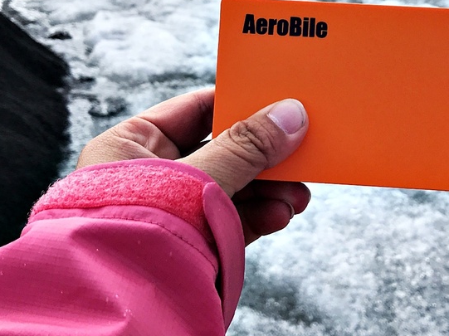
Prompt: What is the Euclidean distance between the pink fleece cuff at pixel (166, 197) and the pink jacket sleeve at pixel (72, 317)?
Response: About 5.5 centimeters, straight-line.

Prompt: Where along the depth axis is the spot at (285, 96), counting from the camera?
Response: About 34.4 centimeters.

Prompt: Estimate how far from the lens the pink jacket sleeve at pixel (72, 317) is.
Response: 27.4 centimeters or so.

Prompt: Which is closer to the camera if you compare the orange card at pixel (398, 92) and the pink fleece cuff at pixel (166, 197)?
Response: That would be the pink fleece cuff.

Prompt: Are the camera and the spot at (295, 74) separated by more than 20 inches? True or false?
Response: false

